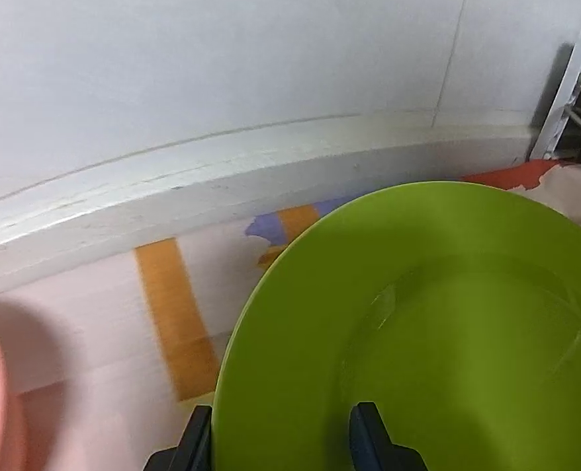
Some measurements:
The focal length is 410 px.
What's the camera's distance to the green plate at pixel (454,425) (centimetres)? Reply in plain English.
The camera depth at the green plate at pixel (454,425) is 12.3 cm.

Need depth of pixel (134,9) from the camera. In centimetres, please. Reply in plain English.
Pixel (134,9) appears at a camera distance of 15.6 cm.

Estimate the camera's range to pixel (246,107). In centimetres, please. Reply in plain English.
In this image, the depth of pixel (246,107) is roughly 21.9 cm.

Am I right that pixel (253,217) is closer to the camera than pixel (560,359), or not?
no

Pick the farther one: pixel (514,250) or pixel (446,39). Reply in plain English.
Comparing how far pixel (514,250) and pixel (446,39) are from the camera, the farther is pixel (446,39).

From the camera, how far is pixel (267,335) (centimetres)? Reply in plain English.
The depth of pixel (267,335) is 12.2 cm.

